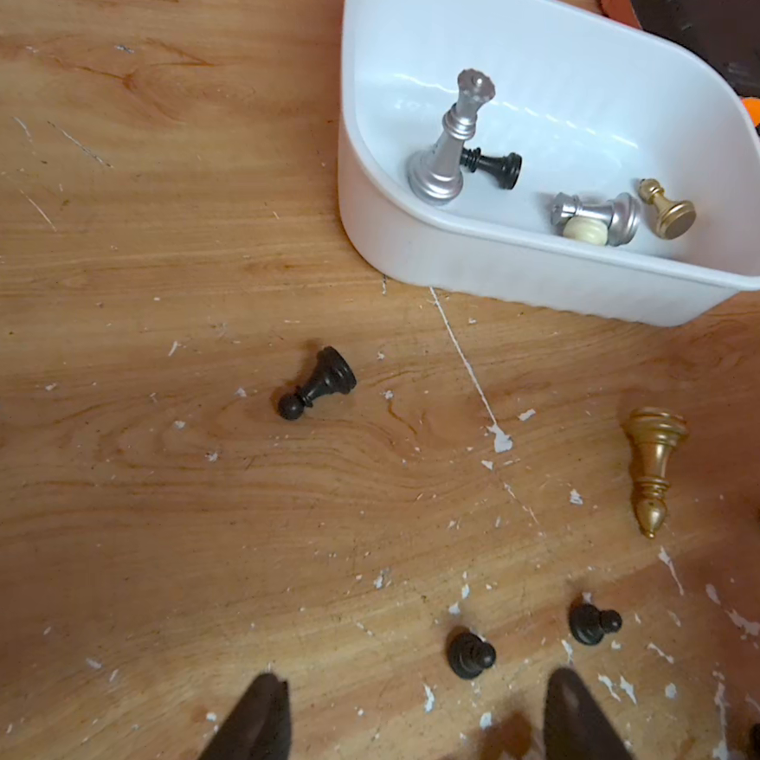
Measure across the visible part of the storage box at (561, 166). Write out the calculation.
True size ≈ 16.8 cm
Edges: (536, 307), (589, 13)
Size in the image = √((589 − 536)² + (307 − 13)²) = 299 px
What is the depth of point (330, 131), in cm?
32.0
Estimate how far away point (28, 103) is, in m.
0.267
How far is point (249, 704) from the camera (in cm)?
8.4
